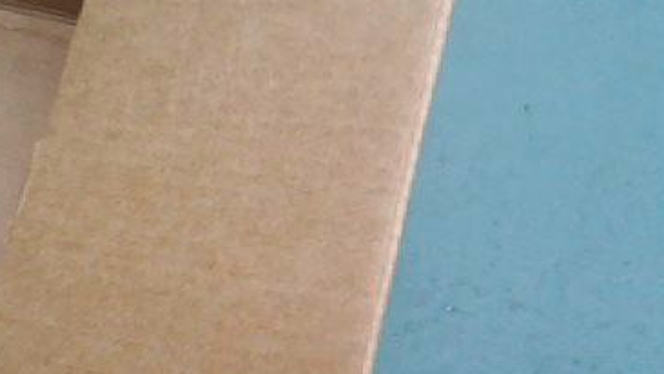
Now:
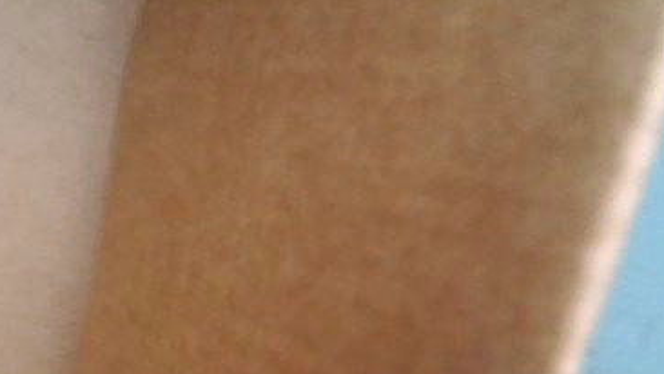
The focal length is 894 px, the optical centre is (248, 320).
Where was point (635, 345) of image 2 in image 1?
[544, 287]
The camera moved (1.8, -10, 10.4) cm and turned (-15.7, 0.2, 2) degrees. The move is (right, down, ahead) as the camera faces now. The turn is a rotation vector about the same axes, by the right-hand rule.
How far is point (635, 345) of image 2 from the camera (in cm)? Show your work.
In image 1: (544, 287)
Lens distortion: small
Corrected for the turn = (544, 287) rotated by (15.7, -0.2, -2) degrees = (550, 22)
Parallax in y = 22 − 345 = -323 px
Pixels from centre = 22 − 320 = -298 px
Depth = (focal length × move down − pixels from centre × move ahead) ÷ parallax = (894 × (-10) − (-298) × 10.4) ÷ (-323) = (-8940 − (-3099.2)) ÷ (-323) = -5840.8 ÷ (-323) = 18.1 cm
